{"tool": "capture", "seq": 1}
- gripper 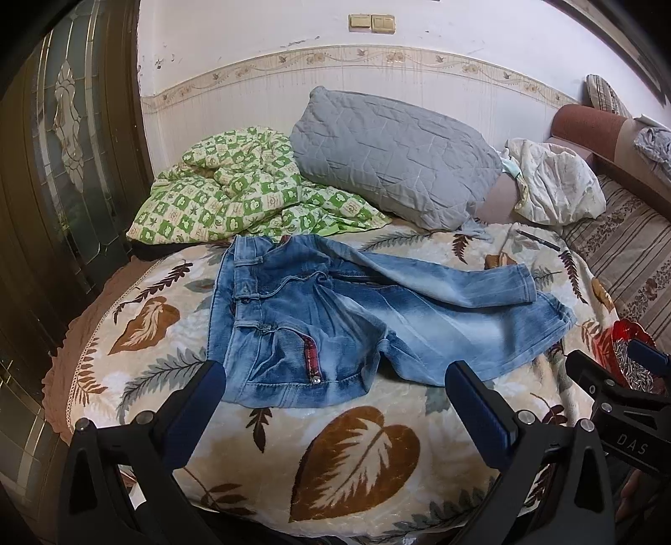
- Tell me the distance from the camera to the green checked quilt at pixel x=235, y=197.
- The green checked quilt at pixel x=235, y=197 lies at roughly 56.9 centimeters from the camera.
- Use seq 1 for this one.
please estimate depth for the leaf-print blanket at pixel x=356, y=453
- The distance from the camera to the leaf-print blanket at pixel x=356, y=453 is 22.4 centimeters.
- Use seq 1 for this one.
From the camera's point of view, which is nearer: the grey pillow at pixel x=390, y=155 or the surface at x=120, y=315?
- In the depth comparison of the grey pillow at pixel x=390, y=155 and the surface at x=120, y=315, the closer one is the surface at x=120, y=315.
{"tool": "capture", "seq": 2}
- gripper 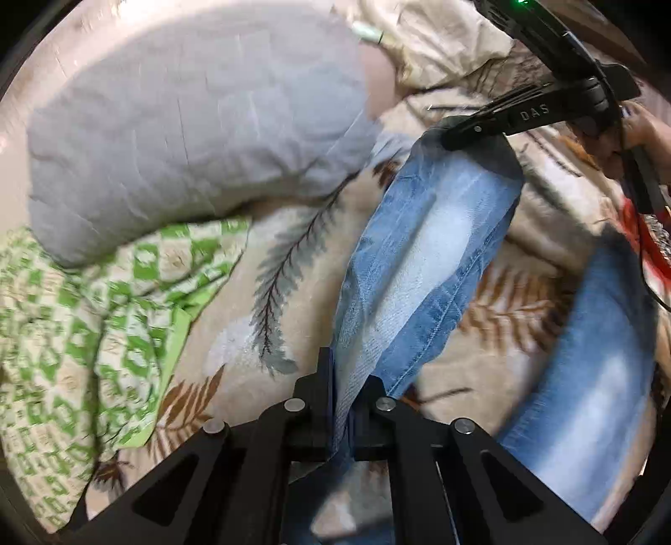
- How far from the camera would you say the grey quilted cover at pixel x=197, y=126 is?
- The estimated depth of the grey quilted cover at pixel x=197, y=126 from the camera is 20.9 centimeters.
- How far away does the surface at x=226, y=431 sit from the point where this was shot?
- The distance from the camera to the surface at x=226, y=431 is 6.0 centimeters.
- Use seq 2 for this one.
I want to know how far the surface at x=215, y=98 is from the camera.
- In camera coordinates, the surface at x=215, y=98 has a depth of 20.9 centimeters.
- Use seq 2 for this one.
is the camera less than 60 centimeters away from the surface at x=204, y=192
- Yes.
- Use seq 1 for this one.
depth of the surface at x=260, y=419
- The estimated depth of the surface at x=260, y=419 from the camera is 25.3 centimeters.
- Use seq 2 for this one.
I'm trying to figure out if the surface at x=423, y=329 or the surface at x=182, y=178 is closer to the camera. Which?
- Between the surface at x=182, y=178 and the surface at x=423, y=329, the nearer to the camera turns out to be the surface at x=423, y=329.
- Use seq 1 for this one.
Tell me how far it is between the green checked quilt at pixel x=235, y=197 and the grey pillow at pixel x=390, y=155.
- The vector from the green checked quilt at pixel x=235, y=197 to the grey pillow at pixel x=390, y=155 has a length of 39.7 centimeters.
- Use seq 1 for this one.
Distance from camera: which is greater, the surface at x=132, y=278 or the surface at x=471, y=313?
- Seen from the camera, of the surface at x=132, y=278 and the surface at x=471, y=313 the further one is the surface at x=132, y=278.
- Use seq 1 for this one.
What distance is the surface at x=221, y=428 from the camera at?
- The surface at x=221, y=428 lies at roughly 24.0 centimeters from the camera.
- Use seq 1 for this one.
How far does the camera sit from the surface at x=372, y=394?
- The camera depth at the surface at x=372, y=394 is 27.7 centimeters.
